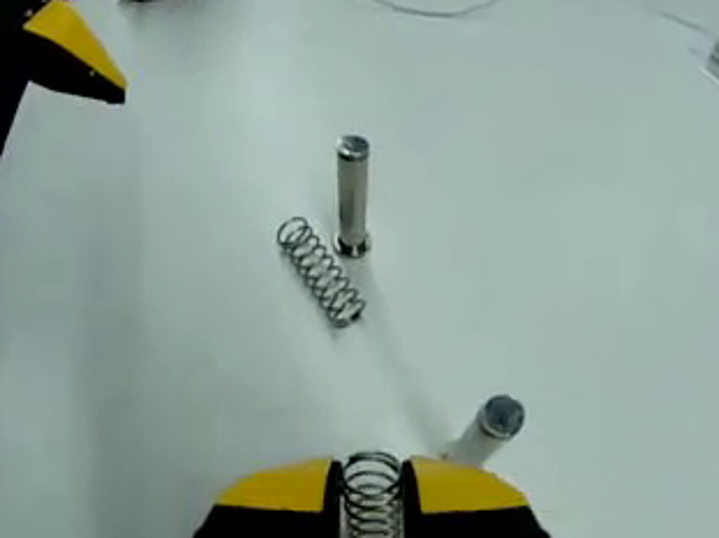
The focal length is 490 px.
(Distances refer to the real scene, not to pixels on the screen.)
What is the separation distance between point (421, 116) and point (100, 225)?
18.6cm

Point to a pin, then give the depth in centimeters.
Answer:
(493, 426), 11.0 centimeters

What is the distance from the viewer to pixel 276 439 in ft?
0.537

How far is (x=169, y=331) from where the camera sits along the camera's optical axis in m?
0.187

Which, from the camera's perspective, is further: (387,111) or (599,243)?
(387,111)

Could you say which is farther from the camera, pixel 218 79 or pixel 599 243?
pixel 218 79

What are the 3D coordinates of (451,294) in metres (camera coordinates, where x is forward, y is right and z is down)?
(0.200, 0.038, 0.011)

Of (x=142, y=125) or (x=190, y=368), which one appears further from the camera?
(x=142, y=125)

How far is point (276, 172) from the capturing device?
0.791 ft

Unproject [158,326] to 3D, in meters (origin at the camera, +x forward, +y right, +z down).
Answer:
(0.188, -0.083, 0.025)

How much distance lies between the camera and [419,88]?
287 millimetres

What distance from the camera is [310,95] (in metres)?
0.281

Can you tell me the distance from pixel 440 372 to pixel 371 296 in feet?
0.140

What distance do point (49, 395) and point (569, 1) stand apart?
20.22 inches

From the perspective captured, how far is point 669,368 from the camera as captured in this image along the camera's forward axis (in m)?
0.177

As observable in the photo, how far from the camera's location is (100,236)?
0.705ft

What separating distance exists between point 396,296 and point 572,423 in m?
0.087

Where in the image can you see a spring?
[373,518]

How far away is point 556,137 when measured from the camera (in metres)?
0.262
